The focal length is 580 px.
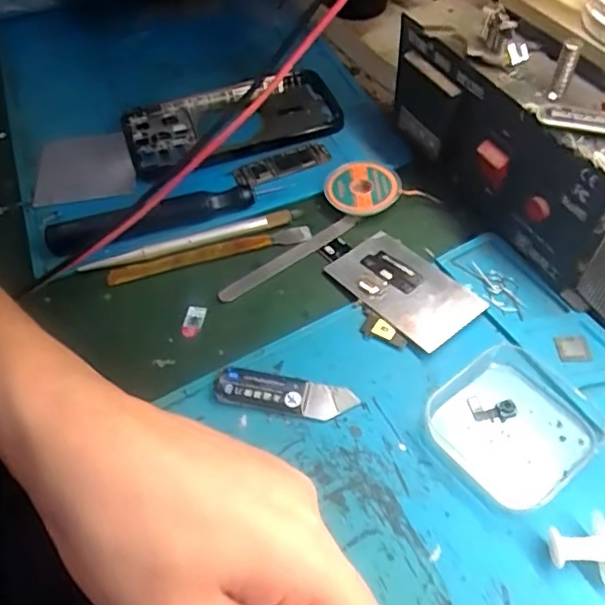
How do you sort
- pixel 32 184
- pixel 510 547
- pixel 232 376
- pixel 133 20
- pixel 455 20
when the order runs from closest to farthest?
pixel 510 547 < pixel 232 376 < pixel 455 20 < pixel 32 184 < pixel 133 20

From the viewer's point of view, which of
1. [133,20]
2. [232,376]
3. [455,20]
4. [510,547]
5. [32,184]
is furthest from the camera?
[133,20]

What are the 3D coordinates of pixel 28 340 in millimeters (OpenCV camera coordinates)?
(-101, 14, 213)

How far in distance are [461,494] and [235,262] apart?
0.574ft

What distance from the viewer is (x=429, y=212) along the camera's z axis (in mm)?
347

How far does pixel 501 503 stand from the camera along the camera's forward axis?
0.808 ft

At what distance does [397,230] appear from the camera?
344 mm

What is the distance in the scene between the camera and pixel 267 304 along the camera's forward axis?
1.057 feet

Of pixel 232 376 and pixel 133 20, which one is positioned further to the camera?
pixel 133 20

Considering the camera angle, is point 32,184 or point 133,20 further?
point 133,20

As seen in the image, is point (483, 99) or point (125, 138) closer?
point (483, 99)

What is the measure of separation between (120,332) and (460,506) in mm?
192

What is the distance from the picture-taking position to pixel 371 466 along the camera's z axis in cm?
26.1

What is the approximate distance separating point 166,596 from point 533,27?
0.298 m

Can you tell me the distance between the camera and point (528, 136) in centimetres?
27.0

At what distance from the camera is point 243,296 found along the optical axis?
0.325 metres

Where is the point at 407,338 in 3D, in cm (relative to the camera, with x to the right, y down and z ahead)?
(5.3, 1.8, 29.5)

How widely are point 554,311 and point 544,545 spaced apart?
0.381 ft

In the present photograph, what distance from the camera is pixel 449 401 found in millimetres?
271

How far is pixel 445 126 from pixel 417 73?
3.5cm

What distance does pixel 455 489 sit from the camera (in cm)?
25.1

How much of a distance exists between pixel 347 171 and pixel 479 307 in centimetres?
11.9

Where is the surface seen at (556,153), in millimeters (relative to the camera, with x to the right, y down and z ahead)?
(113, -66, 261)
